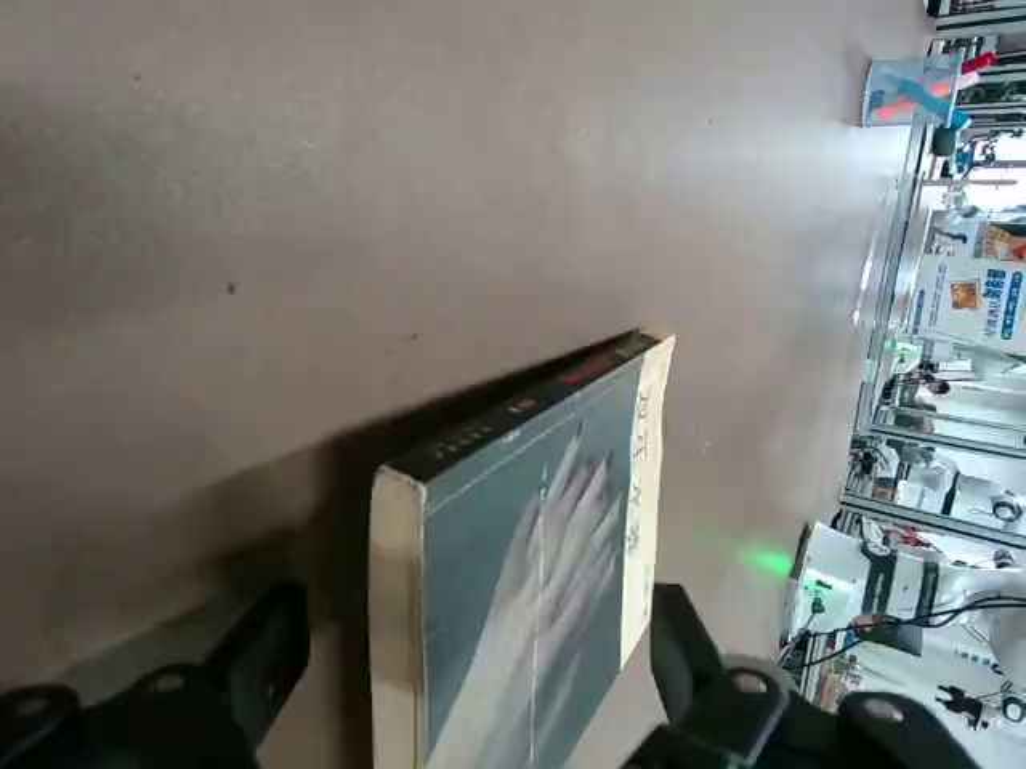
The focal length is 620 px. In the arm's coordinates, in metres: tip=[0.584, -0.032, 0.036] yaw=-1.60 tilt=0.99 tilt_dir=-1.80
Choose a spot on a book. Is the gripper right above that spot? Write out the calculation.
Book: pixel (515, 532)
Going straight down, the gripper lands at: (472, 590)
Error right in the picture ≈ 0.024 m
Error up in the picture ≈ 0.005 m
Picture right, in the arm's axes = (cos(yaw), sin(yaw)) = (cos(-1.60), sin(-1.60)) = (-0.029, -1.000)
Picture up, in the arm's axes = (-sin(yaw), cos(yaw)) = (1.000, -0.029)
Move = error right × picture right + error up × picture up = 0.024 × (-0.029, -1.000) + 0.005 × (1.000, -0.029) = (0.004, -0.024) m
Goal = tip + move = (0.584, -0.032) + (0.004, -0.024) = (0.588, -0.056) m
Distance to move = √(0.004² + (-0.024)²) = 0.024 m
Lined up (within 0.02 m)? 0.024 ≥ 0.02, so no
